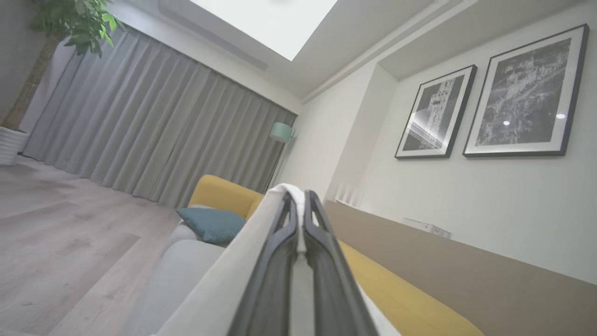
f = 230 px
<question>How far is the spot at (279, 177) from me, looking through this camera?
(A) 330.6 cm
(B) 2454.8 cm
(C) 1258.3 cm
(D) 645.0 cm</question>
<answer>(A) 330.6 cm</answer>
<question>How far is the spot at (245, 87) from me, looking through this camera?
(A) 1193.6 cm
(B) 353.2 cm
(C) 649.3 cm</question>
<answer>(B) 353.2 cm</answer>
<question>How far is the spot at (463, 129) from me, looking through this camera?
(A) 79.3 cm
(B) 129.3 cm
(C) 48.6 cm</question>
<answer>(B) 129.3 cm</answer>
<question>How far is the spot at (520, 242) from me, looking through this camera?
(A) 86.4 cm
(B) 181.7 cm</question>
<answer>(A) 86.4 cm</answer>
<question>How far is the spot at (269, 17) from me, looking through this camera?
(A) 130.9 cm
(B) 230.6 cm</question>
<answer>(B) 230.6 cm</answer>
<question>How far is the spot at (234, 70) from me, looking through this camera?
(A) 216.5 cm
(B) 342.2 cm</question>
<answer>(B) 342.2 cm</answer>
